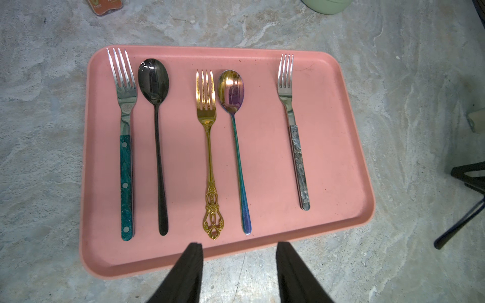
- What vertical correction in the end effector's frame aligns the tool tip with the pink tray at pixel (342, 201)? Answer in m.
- down by 0.088 m
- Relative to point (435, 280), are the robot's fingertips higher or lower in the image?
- higher
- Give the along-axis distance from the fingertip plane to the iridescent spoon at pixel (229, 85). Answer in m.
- approximately 0.186 m
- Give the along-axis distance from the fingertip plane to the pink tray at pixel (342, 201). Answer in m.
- approximately 0.134 m
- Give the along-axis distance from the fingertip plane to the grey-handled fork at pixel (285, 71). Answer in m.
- approximately 0.248 m
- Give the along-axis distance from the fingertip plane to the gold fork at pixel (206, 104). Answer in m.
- approximately 0.183 m
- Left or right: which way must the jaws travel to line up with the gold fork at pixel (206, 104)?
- left
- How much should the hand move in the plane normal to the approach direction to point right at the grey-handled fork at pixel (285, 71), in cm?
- right by 7.6 cm, up by 7.4 cm
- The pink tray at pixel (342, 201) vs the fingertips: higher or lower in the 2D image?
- higher
